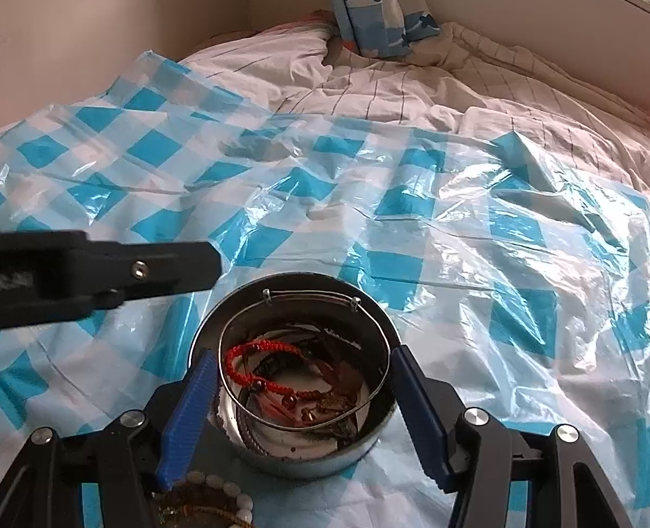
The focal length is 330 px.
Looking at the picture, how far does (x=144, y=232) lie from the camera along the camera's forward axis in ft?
0.932

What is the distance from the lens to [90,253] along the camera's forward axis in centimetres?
7.5

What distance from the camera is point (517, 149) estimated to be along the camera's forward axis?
0.360 metres

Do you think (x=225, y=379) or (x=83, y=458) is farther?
(x=225, y=379)

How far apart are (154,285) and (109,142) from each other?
367 mm

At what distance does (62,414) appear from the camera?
145 millimetres

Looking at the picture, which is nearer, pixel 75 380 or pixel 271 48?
pixel 75 380

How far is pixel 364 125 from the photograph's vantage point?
0.459 meters

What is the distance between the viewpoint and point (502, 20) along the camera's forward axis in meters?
0.628

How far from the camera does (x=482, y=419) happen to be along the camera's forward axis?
0.239ft

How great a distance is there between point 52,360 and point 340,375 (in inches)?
8.11

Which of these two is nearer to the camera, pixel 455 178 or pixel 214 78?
pixel 455 178

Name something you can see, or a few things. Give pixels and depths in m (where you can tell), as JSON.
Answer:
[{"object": "red cord bracelet", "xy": [259, 357]}, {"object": "thin silver wire bangle", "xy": [311, 294]}, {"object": "striped quilt", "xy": [410, 88], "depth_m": 0.591}, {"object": "round metal tin", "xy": [302, 465], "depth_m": 0.111}]

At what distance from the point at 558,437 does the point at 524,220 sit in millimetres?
282

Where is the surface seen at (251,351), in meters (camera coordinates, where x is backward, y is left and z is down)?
(-0.166, 0.038, 0.046)

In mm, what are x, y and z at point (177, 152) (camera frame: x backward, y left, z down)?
(-387, 192, -148)

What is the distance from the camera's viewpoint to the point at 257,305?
0.560ft

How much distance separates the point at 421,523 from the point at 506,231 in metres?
0.250
